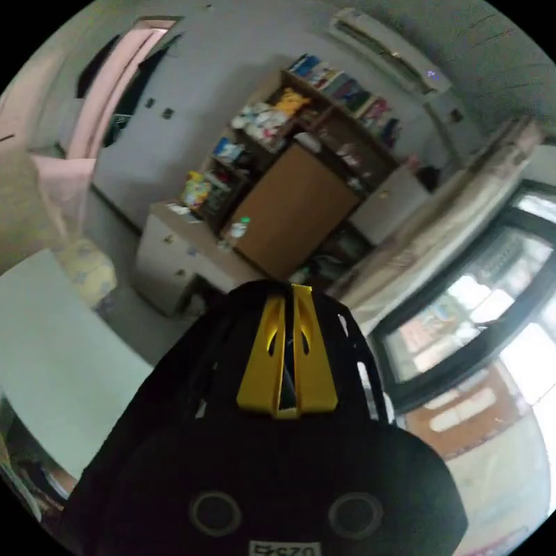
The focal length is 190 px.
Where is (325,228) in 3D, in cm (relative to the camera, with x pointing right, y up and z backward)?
(32.6, 34.6, -129.4)

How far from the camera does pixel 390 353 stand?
1237 mm

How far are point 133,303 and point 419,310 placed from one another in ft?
7.919

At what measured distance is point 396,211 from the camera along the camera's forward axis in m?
1.161

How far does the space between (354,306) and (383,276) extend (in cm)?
22.9

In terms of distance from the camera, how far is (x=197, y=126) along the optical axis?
1350mm

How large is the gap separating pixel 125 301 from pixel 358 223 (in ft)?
6.617

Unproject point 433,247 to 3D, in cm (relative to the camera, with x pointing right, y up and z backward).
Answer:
(77.3, 16.5, -77.0)

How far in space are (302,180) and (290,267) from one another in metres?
0.615

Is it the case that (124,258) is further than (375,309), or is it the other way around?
(124,258)

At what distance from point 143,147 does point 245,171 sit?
4.167 ft

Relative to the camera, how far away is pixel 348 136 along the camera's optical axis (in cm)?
114.1

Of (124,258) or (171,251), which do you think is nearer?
(171,251)

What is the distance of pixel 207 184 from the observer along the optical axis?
1.330 m

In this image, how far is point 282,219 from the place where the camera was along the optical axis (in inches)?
50.66

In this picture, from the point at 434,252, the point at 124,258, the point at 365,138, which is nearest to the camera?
the point at 434,252

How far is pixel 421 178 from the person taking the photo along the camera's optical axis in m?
1.110

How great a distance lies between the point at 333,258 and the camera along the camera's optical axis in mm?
1524

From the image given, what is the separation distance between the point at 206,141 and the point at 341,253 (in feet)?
5.059

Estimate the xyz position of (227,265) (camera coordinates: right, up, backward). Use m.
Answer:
(-0.334, 0.085, -1.244)

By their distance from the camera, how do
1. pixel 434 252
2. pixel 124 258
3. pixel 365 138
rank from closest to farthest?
pixel 434 252 → pixel 365 138 → pixel 124 258

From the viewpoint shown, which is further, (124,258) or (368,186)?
(124,258)

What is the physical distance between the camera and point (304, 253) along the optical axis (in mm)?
1358
